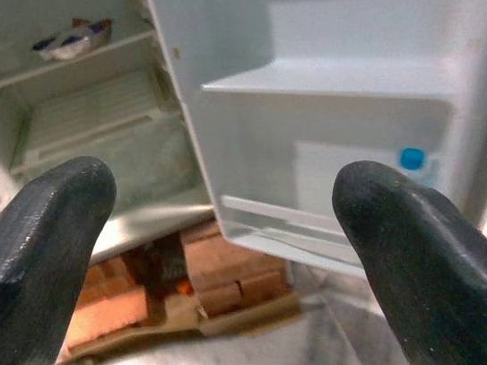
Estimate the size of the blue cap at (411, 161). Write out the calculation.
Physical span ≈ 3.0 cm
Edge pixels: (411, 170), (413, 148)
Span in the image = √((413 − 411)² + (170 − 148)²) = 22 px
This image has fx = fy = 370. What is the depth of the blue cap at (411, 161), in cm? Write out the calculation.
Depth = focal length × physical span / span in the image = 370 × 3.0 / 22 = 50.5 cm
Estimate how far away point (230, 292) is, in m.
0.81
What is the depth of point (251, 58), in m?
0.49
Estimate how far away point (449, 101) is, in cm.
36.9
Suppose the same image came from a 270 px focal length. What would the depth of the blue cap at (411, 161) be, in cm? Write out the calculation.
Depth = focal length × physical span / span in the image = 270 × 3.0 / 22 = 36.8 cm
